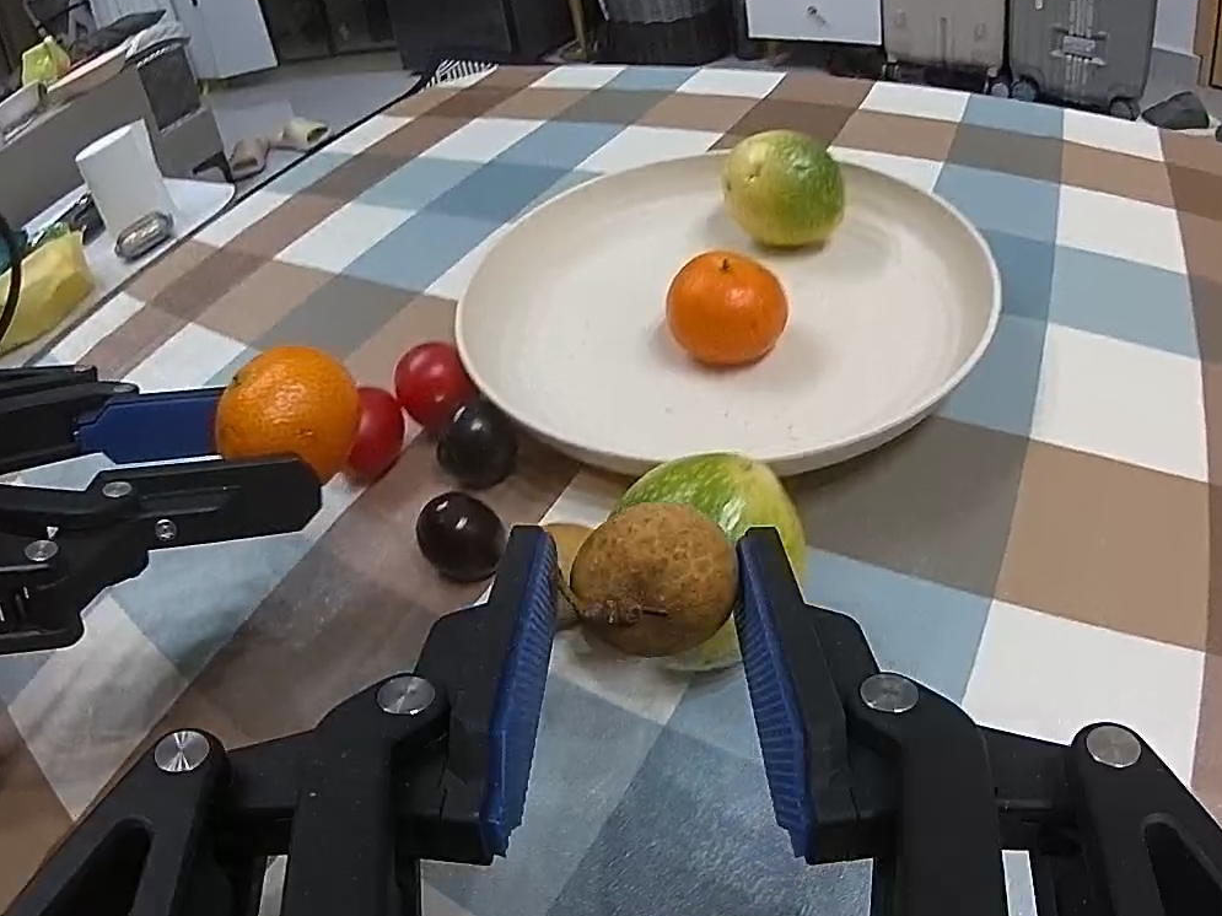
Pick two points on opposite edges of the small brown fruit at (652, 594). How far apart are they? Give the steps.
True span ≈ 2.6 cm
Opposite edges: (652, 504), (652, 656)
Span in the image = 656 - 504 = 152 px
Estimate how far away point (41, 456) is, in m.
0.175
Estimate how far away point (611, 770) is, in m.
0.169
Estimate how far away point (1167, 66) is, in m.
1.711
